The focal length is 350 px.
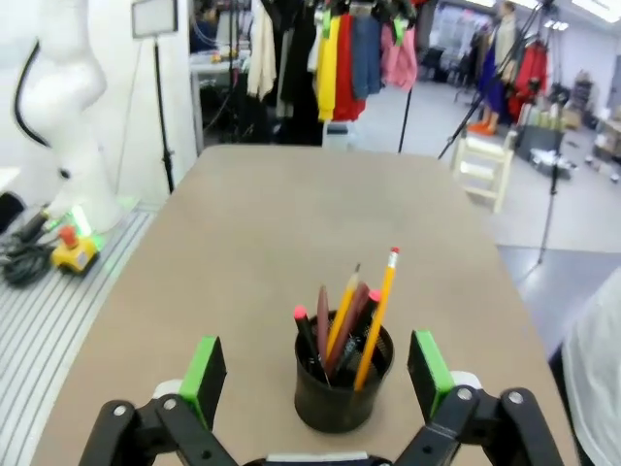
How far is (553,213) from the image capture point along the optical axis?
256.1 cm

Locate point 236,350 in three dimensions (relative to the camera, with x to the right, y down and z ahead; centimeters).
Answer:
(-8.7, 12.5, 38.6)

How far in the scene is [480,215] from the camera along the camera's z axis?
7.962 feet

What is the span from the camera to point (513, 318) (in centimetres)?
43.1

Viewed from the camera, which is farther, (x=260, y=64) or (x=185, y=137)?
(x=185, y=137)

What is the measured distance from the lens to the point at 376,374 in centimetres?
29.6

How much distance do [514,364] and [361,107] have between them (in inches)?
65.69

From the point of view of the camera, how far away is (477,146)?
2.343m

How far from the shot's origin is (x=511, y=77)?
11.285 feet

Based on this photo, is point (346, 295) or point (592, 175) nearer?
point (346, 295)

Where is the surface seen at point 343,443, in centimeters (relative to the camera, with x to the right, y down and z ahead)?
(3.0, 19.5, 30.4)

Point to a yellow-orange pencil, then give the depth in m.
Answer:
(377,315), 0.294 m

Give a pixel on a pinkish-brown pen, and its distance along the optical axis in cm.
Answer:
(322, 325), 30.1 cm

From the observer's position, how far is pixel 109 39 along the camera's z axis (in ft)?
3.732

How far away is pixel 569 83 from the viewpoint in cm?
452.6

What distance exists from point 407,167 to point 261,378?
60.5 centimetres

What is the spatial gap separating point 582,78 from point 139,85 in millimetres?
6604

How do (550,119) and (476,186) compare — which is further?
(550,119)

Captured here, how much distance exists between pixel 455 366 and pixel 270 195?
0.446m
